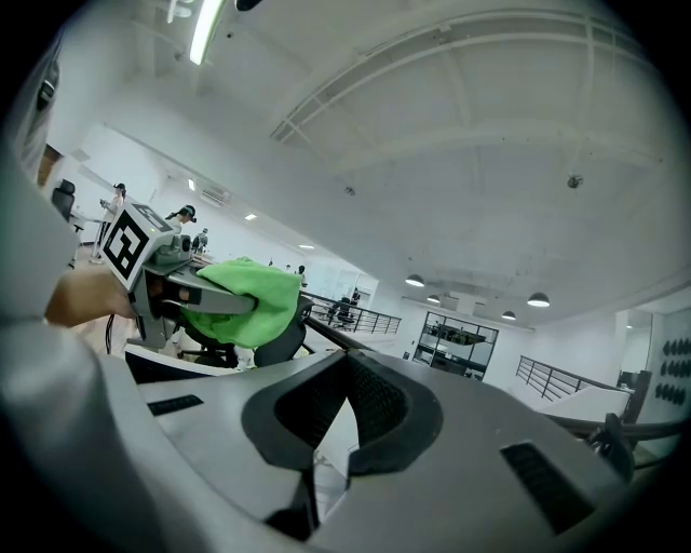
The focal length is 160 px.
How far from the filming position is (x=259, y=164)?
8.363 ft

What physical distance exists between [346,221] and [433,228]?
230.8cm

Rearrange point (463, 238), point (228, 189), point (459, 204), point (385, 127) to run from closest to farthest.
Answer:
point (385, 127)
point (228, 189)
point (459, 204)
point (463, 238)

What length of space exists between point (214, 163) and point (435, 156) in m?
3.737

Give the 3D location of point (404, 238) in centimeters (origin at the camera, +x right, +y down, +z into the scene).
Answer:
(179.0, -105.2, 487.4)

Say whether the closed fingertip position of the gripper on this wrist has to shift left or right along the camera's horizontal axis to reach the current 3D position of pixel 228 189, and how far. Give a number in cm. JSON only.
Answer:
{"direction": "left", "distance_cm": 213.6}

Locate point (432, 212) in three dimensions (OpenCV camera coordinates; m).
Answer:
(1.971, -1.375, 3.393)

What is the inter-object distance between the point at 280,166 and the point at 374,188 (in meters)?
2.035

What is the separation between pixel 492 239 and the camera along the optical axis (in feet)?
10.417

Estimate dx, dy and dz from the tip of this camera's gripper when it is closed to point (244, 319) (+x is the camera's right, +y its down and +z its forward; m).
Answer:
(-0.128, 0.010, 0.085)

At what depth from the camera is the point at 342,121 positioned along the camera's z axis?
6.615ft

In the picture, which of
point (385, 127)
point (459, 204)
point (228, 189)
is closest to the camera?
point (385, 127)

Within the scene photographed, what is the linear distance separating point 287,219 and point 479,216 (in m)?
4.158

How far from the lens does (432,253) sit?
4.979 m

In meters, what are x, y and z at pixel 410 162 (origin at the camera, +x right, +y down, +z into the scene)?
(1.109, -1.897, 2.420)

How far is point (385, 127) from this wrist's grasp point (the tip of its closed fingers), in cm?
292.6

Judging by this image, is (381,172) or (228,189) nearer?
(228,189)

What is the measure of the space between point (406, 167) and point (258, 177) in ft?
9.060

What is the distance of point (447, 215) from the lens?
3.276 meters

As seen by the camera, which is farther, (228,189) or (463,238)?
(463,238)

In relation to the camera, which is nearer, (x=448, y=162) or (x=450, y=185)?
(x=448, y=162)

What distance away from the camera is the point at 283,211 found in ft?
10.529

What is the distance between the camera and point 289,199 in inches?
124.93

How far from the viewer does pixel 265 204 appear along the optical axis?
115.55 inches

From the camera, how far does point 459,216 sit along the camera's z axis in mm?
3140

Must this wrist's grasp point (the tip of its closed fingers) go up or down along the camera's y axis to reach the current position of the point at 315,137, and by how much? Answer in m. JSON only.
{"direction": "up", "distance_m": 2.479}

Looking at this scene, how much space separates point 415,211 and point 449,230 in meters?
1.081
